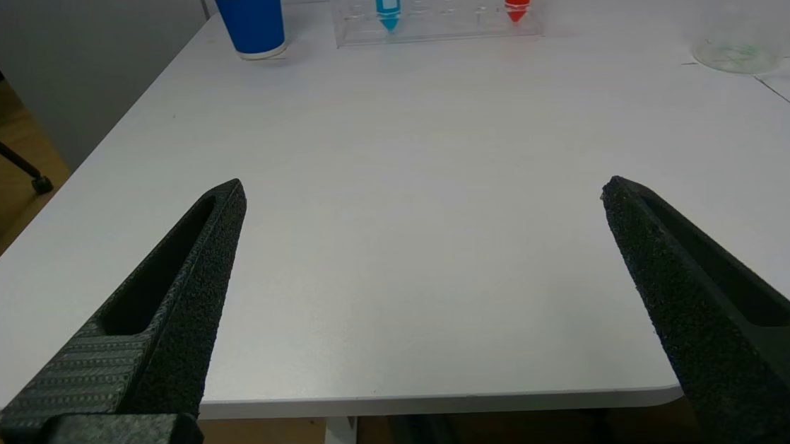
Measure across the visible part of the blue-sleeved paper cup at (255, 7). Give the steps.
Physical size ~ 6.5 cm
Edges: (220, 11), (281, 5)
Size in the image = sqrt((281 - 220)**2 + (11 - 5)**2) = 61 px
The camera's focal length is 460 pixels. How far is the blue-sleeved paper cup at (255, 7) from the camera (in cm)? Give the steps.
Depth = focal length * physical size / size in the image = 460 * 6.5 / 61 = 49.0 cm
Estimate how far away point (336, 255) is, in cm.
29.0
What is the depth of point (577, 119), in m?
0.386
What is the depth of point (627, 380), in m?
0.215
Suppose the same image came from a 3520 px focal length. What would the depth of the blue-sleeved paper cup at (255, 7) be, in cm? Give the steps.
Depth = focal length * physical size / size in the image = 3520 * 6.5 / 61 = 375.1 cm
